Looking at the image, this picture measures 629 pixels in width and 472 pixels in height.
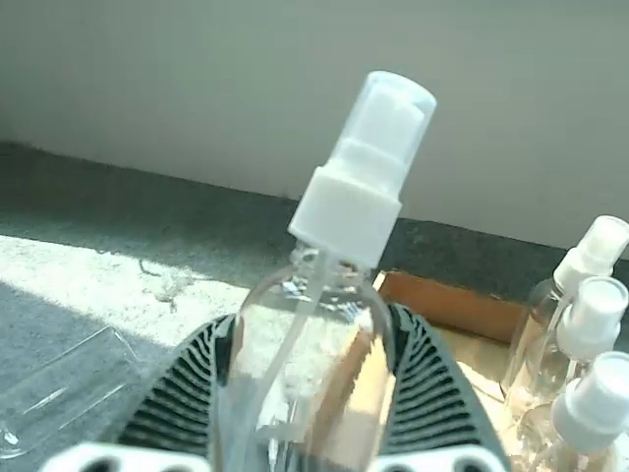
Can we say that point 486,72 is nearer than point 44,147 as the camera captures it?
Yes

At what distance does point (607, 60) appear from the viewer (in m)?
0.311

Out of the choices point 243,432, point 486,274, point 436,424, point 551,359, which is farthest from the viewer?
point 486,274

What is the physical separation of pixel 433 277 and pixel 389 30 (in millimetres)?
208

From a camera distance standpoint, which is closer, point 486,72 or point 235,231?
point 486,72

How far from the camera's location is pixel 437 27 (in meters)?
0.338

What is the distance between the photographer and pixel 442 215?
44.4cm

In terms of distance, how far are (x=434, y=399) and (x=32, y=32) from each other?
593 millimetres

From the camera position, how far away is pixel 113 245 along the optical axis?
446mm

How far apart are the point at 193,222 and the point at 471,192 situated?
0.933 feet

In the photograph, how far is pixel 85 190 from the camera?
0.530 meters

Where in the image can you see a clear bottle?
(313, 379)

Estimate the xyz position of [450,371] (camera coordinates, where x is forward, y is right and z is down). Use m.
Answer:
(0.095, 0.027, 0.029)

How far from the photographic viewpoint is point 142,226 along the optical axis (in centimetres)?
46.9

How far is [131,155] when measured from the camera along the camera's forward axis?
1.825 feet

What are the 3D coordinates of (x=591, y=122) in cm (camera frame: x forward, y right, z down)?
(34.2, 20.4, -8.8)

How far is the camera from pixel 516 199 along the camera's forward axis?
1.328 ft

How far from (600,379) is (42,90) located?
63.2 cm
